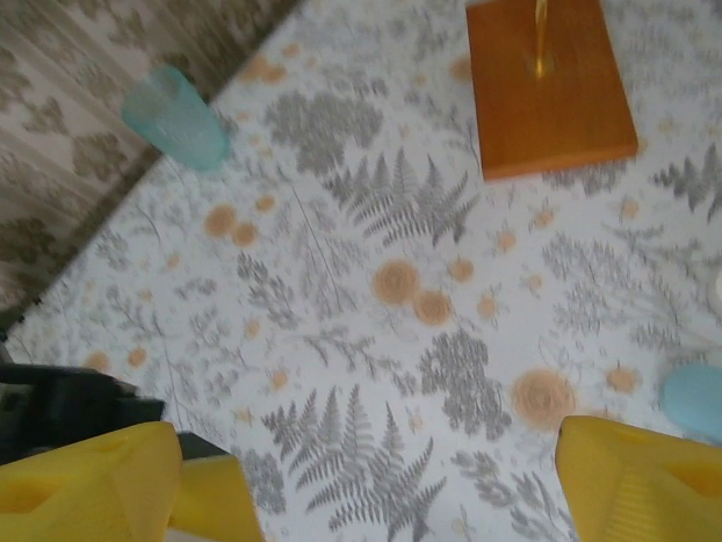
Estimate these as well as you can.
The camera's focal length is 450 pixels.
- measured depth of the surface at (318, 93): 52 centimeters
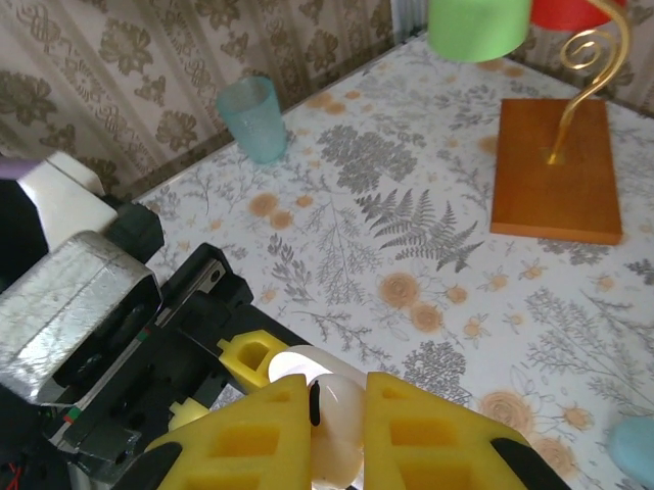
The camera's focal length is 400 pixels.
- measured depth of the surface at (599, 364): 33 centimeters
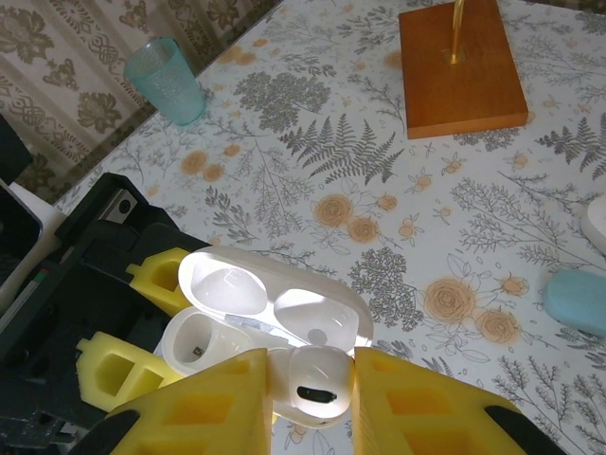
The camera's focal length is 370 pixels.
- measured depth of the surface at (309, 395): 8 centimeters
